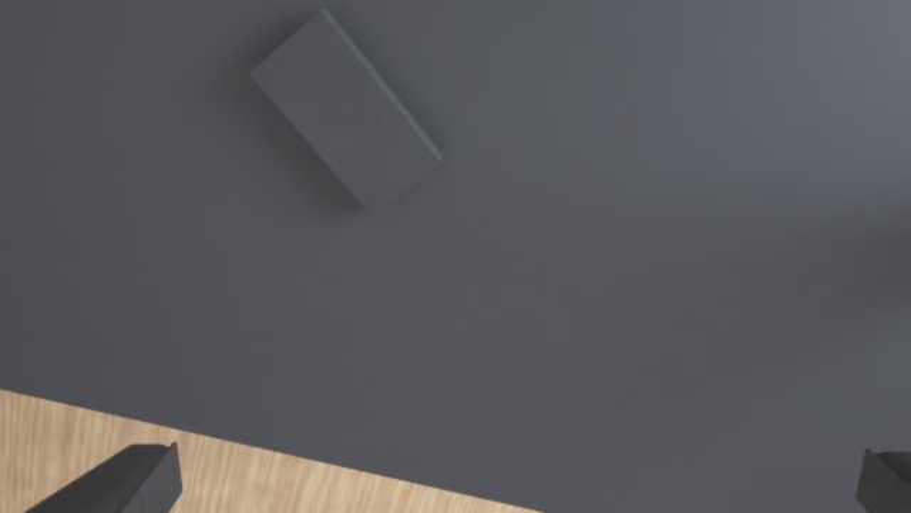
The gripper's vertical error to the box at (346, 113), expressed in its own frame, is 42mm up.
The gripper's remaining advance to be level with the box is 245mm.
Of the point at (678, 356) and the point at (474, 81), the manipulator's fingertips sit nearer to the point at (474, 81).
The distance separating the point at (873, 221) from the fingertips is 362mm.
